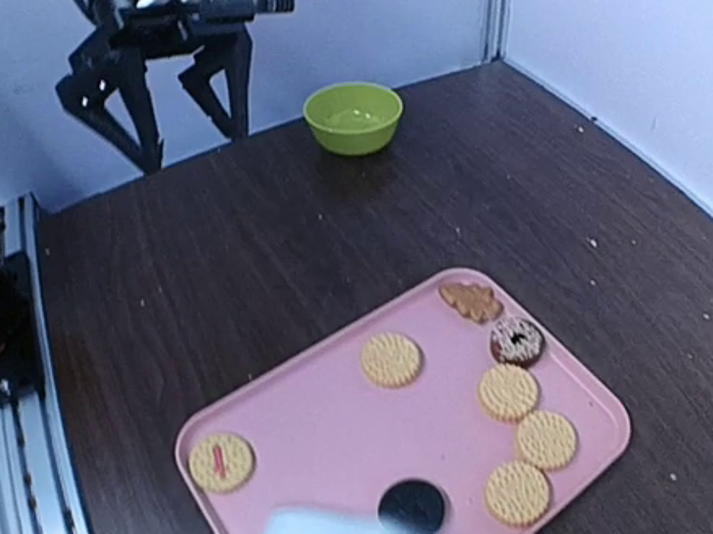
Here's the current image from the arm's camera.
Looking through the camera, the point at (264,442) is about 0.401 m away.
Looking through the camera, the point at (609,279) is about 0.499 m away.
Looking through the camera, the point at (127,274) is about 0.529 m away.
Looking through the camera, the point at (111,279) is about 0.526 m away.
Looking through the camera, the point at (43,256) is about 0.557 m away.
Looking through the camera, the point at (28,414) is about 0.420 m away.
